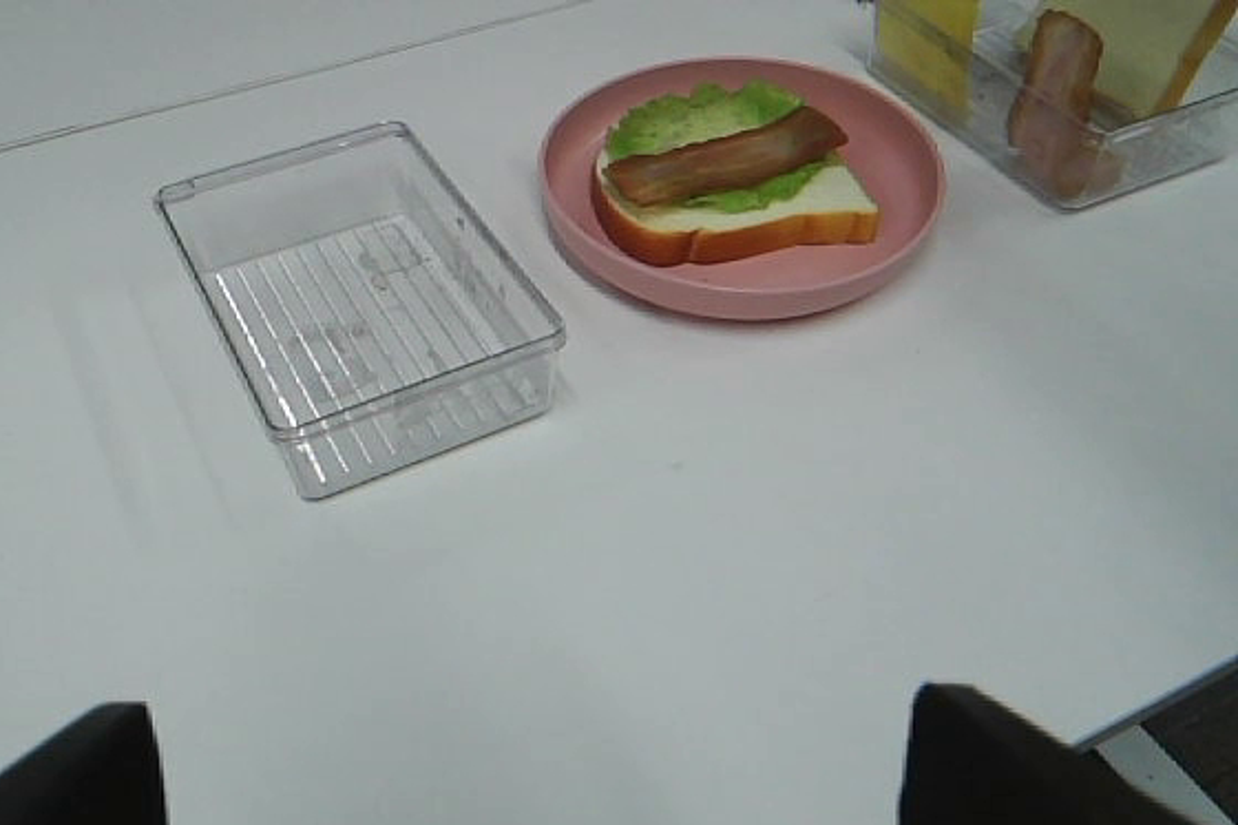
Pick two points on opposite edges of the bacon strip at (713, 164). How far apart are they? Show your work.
Actual size ≈ 12.6 cm
Endpoints: (620, 191), (839, 128)
Size in pixels = √((839 - 620)² + (191 - 128)²) = 228 px
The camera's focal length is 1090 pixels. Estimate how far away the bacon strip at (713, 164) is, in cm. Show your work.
Depth = focal length · actual size / size in pixels = 1090 · 12.6 / 228 = 60.2 cm
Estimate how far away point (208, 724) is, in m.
0.40
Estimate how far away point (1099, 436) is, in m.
0.48
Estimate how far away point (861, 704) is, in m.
0.40
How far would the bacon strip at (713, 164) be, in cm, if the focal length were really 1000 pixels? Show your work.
Depth = focal length · actual size / size in pixels = 1000 · 12.6 / 228 = 55.3 cm
